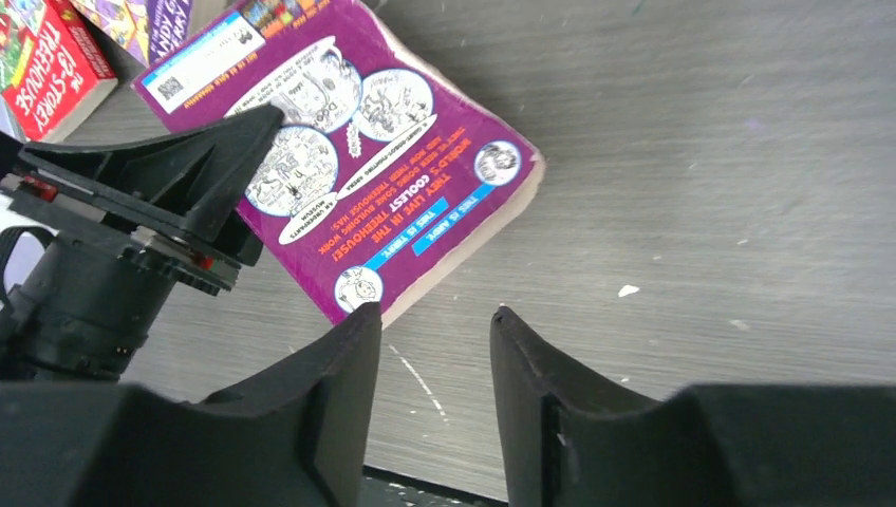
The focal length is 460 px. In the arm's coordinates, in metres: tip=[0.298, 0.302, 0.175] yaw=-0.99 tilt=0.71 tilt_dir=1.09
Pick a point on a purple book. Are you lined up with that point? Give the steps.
Purple book: pixel (399, 173)
Going straight down, the gripper lands at: (534, 226)
Gap right in the picture: about -0.050 m
Gap up in the picture: about 0.038 m
Picture right, in the arm's axes = (cos(yaw), sin(yaw)) = (cos(-0.99), sin(-0.99)) = (0.549, -0.836)
Picture up, in the arm's axes = (-sin(yaw), cos(yaw)) = (0.836, 0.549)
Move = gap right * picture right + gap up * picture up = -0.050 * (0.549, -0.836) + 0.038 * (0.836, 0.549) = (0.004, 0.063) m
Goal = tip + move = (0.298, 0.302) + (0.004, 0.063) = (0.302, 0.365) m
Distance to move = sqrt(0.004^2 + 0.063^2) = 0.063 m
Lined up (within 0.02 m)? 0.063 >= 0.02, so no
